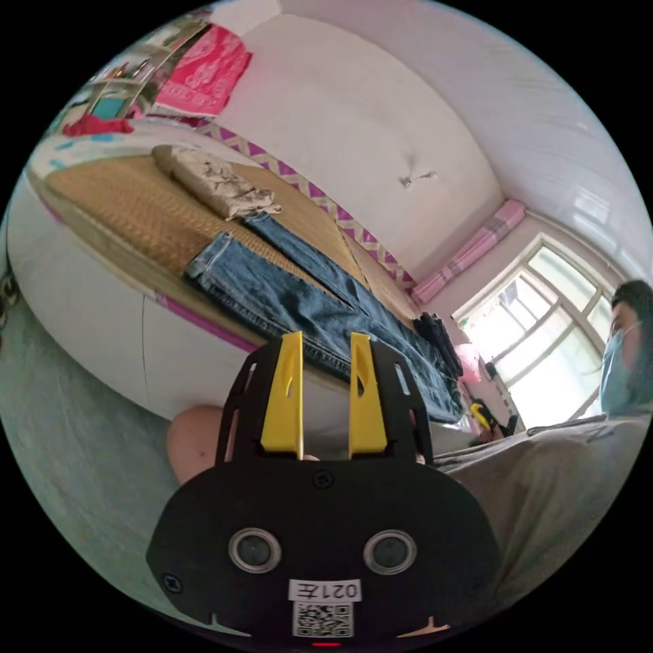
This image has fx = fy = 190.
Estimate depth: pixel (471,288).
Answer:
~244.6 centimeters
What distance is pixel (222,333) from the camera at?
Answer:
~27.4 centimeters
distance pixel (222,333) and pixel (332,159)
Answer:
~277.4 centimeters
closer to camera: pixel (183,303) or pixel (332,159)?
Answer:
pixel (183,303)
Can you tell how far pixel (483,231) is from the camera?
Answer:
~229.8 centimeters
